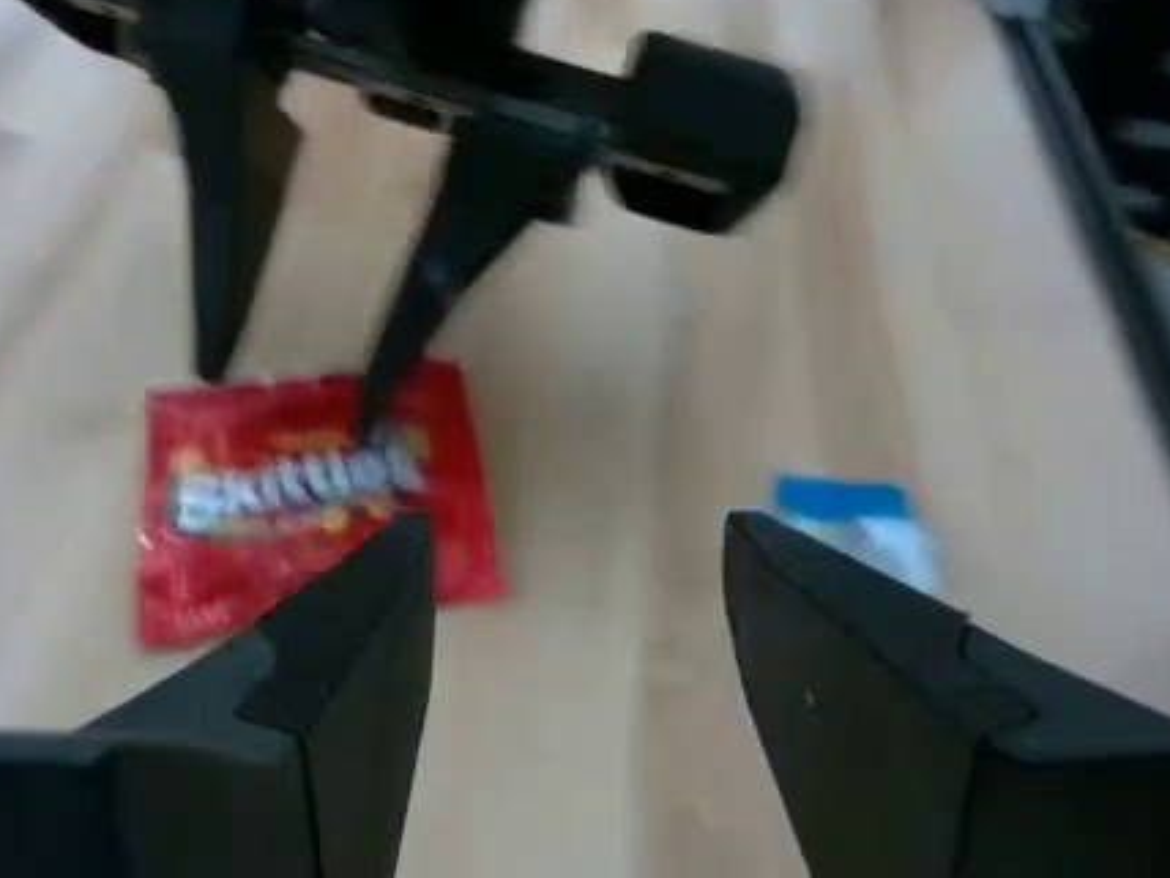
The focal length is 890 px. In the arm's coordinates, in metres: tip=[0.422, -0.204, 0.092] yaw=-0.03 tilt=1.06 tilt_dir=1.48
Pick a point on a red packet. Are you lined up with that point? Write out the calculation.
Red packet: pixel (271, 493)
Spot straight below the gripper: (504, 783)
Gap right in the picture ≈ -0.058 m
Gap up in the picture ≈ 0.066 m
Picture right, in the arm's axes = (cos(yaw), sin(yaw)) = (cos(-0.03), sin(-0.03)) = (1.000, -0.030)
Picture up, in the arm's axes = (-sin(yaw), cos(yaw)) = (0.030, 1.000)
Move = gap right × picture right + gap up × picture up = -0.058 × (1.000, -0.030) + 0.066 × (0.030, 1.000) = (-0.056, 0.068) m
Goal = tip + move = (0.422, -0.204) + (-0.056, 0.068) = (0.366, -0.136) m
Distance to move = √((-0.056)² + 0.068²) = 0.088 m
Lined up (within 0.02 m)? 0.088 ≥ 0.02, so no
